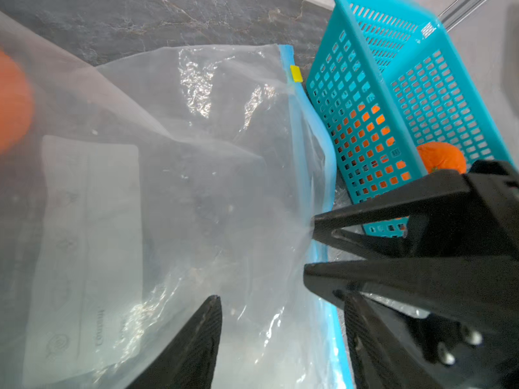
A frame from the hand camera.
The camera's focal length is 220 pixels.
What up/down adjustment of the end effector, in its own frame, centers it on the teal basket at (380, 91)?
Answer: up 2.8 in
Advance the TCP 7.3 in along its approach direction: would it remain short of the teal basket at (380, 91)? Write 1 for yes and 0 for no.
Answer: 0
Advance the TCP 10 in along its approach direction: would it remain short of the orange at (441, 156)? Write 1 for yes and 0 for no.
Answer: 0
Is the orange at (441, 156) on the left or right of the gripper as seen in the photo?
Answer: right
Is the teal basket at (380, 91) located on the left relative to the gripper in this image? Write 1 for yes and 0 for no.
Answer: 0
